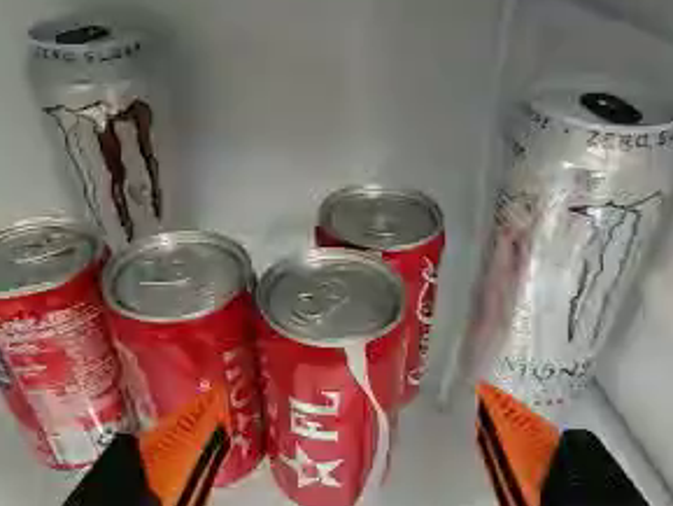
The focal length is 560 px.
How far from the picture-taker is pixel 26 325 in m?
0.201

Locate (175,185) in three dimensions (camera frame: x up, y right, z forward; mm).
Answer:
(36, -88, 313)

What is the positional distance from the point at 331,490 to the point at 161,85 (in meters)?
0.208

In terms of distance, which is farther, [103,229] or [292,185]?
[292,185]

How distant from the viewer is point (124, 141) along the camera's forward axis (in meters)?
0.274

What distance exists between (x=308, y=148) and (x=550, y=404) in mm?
209

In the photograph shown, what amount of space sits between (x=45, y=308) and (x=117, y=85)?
11.4cm

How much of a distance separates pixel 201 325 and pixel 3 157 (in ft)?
0.724

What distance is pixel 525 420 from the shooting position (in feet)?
0.523

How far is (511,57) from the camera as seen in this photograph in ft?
1.139

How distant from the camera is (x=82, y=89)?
0.258m

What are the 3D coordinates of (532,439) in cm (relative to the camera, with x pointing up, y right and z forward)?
(-5.2, 5.5, 15.0)

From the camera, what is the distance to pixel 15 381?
21.3 centimetres

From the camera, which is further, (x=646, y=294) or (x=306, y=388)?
(x=646, y=294)

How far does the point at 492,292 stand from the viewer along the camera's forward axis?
0.816 feet

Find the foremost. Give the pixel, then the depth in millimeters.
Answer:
[331, 399], 192 millimeters

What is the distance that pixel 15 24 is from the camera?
30.6 cm
